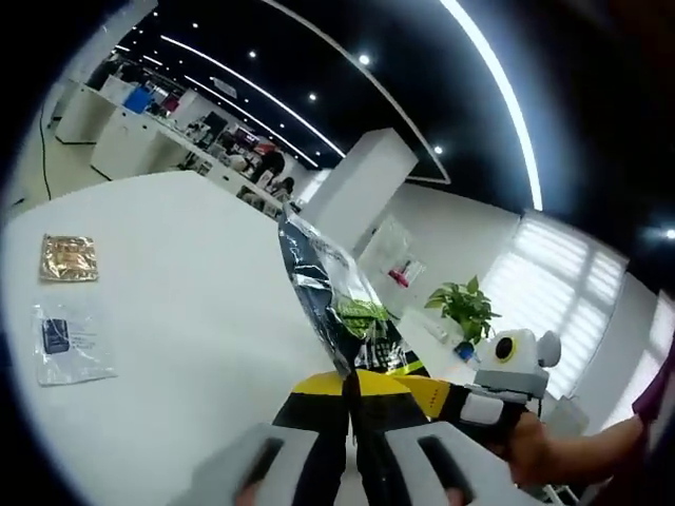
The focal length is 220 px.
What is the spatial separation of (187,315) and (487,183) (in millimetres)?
3201

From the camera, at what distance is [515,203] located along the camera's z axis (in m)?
2.252

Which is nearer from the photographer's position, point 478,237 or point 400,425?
point 400,425

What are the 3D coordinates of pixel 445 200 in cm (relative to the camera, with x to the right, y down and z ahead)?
(147.3, -99.8, 301.5)

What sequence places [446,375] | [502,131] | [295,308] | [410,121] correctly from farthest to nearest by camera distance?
1. [410,121]
2. [502,131]
3. [446,375]
4. [295,308]

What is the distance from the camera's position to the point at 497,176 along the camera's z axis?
2.132 m

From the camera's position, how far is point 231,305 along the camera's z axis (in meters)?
0.199

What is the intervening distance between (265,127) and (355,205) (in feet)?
12.815

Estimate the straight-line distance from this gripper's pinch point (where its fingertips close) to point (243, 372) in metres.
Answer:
0.076

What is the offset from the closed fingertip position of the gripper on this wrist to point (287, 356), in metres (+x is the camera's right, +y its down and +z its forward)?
(-0.053, 0.032, 0.066)

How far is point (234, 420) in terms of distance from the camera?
9.3 cm

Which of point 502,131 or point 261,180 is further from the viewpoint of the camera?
point 261,180

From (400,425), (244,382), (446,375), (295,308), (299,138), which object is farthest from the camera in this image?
(299,138)

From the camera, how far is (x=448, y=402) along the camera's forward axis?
0.510 ft

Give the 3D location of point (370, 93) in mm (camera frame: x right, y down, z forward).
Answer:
(313, -2331, 2307)

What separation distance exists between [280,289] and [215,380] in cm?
22.1

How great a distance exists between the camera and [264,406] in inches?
4.67

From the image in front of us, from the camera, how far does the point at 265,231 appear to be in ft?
2.040

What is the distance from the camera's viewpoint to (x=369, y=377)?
96mm

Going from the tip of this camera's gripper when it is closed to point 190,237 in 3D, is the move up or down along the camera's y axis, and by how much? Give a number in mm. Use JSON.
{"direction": "up", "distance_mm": 92}

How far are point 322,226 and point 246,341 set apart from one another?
2621 mm

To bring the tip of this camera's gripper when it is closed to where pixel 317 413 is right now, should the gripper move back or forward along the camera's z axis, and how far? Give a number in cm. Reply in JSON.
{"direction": "back", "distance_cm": 5.6}

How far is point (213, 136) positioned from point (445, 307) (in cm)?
502.5

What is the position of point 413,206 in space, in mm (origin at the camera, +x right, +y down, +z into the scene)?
(1063, -978, 3362)

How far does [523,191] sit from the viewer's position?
1.948m

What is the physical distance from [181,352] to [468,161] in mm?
3107

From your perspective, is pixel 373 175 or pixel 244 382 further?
pixel 373 175
